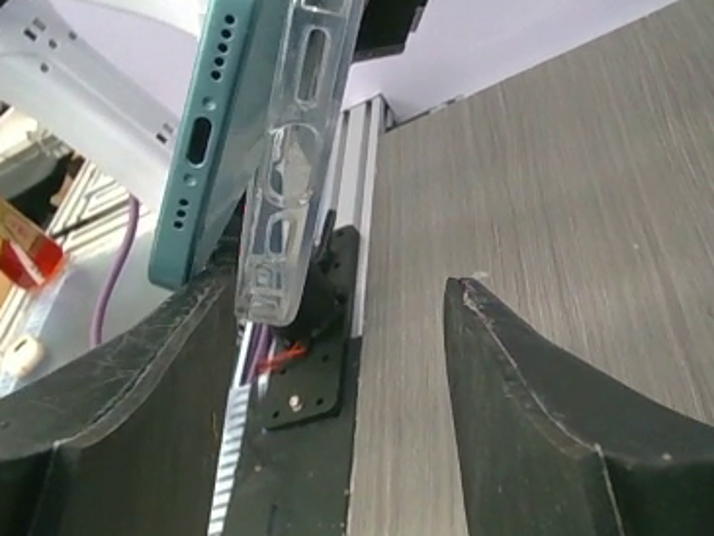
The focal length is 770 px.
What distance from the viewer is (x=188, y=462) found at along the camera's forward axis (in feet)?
0.36

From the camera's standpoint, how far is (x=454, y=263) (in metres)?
0.60

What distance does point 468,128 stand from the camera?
711mm

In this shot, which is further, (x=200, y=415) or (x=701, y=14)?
(x=701, y=14)

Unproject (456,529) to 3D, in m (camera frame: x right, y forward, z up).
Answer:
(0.058, 0.457, -0.150)

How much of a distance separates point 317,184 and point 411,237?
0.53 metres

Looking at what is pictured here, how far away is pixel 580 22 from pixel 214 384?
73.1 centimetres

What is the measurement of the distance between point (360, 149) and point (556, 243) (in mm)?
290

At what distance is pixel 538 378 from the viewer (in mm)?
94

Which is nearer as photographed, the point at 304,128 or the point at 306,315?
the point at 304,128

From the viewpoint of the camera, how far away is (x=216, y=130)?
11.7 centimetres

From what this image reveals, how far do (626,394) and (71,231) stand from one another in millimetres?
1067

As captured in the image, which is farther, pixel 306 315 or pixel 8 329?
pixel 8 329

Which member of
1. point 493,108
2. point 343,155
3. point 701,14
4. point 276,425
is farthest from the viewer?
point 343,155

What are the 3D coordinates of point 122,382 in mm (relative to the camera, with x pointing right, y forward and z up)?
(-27, 90, -13)

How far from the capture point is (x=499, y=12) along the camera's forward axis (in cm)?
76.1

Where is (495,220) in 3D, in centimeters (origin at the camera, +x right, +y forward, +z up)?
(11.0, 60.9, 3.9)

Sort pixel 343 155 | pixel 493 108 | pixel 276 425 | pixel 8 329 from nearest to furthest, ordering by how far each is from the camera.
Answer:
pixel 276 425 < pixel 493 108 < pixel 343 155 < pixel 8 329

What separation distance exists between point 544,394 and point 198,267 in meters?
0.07

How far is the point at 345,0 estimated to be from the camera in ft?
0.36

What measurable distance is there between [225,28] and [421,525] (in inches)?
16.21

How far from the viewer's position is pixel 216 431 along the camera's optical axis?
0.435 feet

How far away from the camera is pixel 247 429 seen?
0.60 meters
